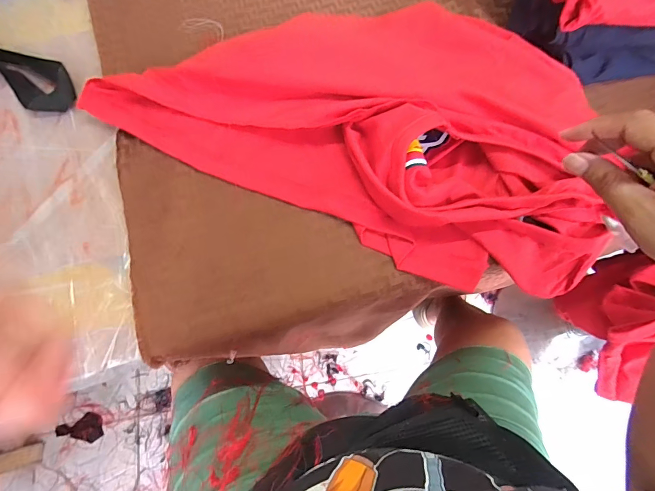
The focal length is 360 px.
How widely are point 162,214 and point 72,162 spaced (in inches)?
4.96

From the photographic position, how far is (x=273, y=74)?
40.0cm

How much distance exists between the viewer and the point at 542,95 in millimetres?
366

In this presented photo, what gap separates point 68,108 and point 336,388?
0.833 metres

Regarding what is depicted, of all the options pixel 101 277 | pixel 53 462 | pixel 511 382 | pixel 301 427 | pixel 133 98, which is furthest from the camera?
pixel 53 462

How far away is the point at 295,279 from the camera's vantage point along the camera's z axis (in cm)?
35.9

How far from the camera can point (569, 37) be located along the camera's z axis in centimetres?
40.4

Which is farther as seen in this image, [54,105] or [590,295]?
[590,295]

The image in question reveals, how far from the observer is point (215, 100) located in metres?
0.401

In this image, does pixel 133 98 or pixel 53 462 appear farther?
pixel 53 462

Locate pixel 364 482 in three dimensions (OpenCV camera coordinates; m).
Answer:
(0.028, 0.178, 0.268)

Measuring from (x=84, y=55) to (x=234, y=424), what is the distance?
47.4cm

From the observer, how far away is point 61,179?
0.396 meters

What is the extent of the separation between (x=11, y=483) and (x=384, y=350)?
967 millimetres

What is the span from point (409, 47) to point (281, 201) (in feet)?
0.735

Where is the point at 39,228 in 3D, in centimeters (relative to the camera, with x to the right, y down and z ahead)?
(-30.1, -1.7, 38.2)

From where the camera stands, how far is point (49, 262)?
368 mm

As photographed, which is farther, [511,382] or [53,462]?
[53,462]

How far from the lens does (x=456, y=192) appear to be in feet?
1.173

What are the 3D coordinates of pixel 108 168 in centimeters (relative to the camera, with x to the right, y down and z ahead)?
(-23.5, -8.3, 39.1)

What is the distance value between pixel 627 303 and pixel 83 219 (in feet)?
2.433

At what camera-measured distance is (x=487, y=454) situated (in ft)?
0.991

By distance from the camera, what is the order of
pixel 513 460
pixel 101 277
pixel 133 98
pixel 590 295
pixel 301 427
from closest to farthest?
pixel 513 460 < pixel 101 277 < pixel 133 98 < pixel 301 427 < pixel 590 295
